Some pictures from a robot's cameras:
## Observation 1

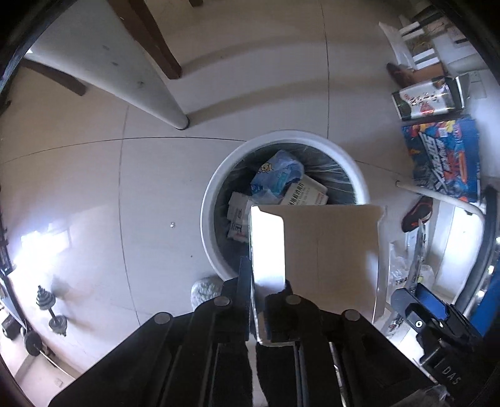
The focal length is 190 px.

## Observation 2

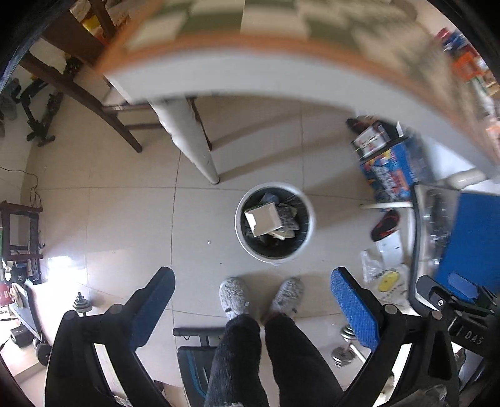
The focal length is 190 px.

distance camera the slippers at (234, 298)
Somewhere near 0.735 meters.
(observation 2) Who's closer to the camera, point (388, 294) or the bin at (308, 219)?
the bin at (308, 219)
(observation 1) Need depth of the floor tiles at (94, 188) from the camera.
Roughly 0.455 meters.
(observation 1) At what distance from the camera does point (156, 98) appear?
Its depth is about 0.232 meters.
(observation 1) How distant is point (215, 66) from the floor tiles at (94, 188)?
It's about 0.527 meters.
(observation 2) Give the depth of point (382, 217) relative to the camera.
Approximately 0.868 meters.
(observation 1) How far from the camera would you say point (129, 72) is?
The camera is 0.135 meters from point (129, 72).
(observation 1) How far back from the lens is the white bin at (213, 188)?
Estimated at 0.231 meters.
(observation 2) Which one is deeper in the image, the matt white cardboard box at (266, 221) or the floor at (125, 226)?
The farther one is the floor.
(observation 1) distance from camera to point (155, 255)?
0.517 meters or so.
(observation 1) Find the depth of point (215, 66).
The camera is 0.418 meters from point (215, 66).
